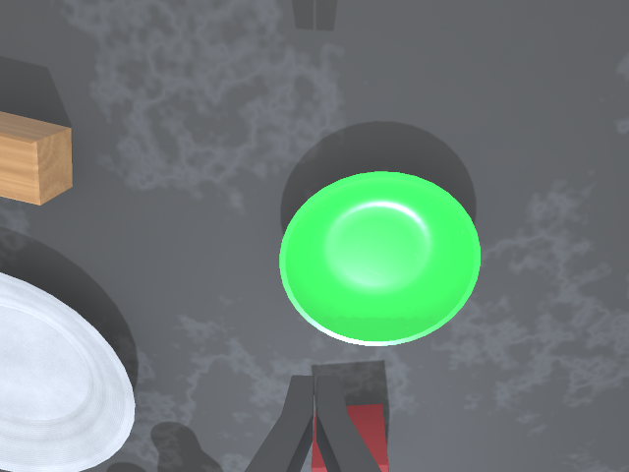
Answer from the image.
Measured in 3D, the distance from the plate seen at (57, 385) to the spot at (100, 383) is 3.7 cm.
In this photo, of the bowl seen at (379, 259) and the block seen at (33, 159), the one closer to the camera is the block.
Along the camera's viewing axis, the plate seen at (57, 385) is 29.6 cm out.
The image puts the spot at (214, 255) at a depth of 24.8 cm.
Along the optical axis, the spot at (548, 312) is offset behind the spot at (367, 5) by 6.2 cm.
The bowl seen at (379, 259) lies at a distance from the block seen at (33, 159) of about 17.5 cm.
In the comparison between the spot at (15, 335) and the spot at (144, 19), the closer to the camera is the spot at (144, 19).
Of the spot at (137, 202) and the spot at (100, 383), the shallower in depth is the spot at (137, 202).
